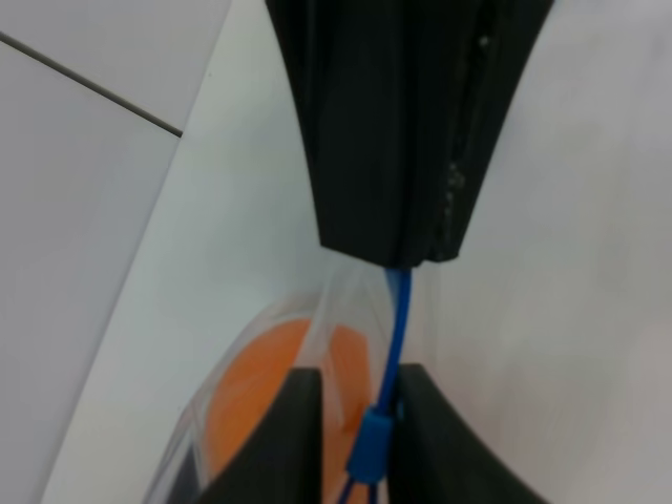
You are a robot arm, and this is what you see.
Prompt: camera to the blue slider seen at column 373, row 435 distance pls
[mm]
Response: 114

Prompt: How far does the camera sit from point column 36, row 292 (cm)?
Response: 45.0

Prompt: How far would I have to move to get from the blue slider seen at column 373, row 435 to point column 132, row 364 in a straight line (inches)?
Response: 14.6

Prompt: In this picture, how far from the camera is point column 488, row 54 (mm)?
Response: 91

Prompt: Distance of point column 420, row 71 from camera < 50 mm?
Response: no

